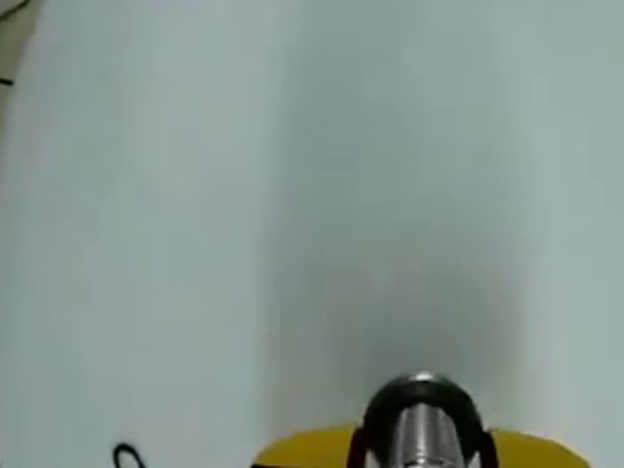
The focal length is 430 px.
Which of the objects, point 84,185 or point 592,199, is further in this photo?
point 84,185

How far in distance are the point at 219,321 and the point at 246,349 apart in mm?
15

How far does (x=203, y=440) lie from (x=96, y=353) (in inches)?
2.45

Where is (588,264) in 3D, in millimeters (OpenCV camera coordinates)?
(94, 10, 125)

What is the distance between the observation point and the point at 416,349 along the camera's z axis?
0.14 m

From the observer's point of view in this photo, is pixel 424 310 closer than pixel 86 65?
Yes

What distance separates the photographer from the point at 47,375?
0.574 ft

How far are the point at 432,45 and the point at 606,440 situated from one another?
16.5 centimetres

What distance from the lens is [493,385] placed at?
0.13 m

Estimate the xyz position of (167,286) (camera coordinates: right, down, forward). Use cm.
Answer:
(-5.8, 2.0, 16.3)

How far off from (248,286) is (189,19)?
5.26 inches

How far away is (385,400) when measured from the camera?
125mm

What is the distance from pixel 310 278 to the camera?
0.489 feet

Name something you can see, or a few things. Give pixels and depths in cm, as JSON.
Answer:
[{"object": "large bolt", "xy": [422, 460], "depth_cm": 7.4}]

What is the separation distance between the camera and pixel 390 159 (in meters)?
0.15

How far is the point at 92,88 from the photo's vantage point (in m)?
0.20

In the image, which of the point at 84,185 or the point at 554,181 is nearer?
the point at 554,181

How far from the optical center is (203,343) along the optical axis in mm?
155
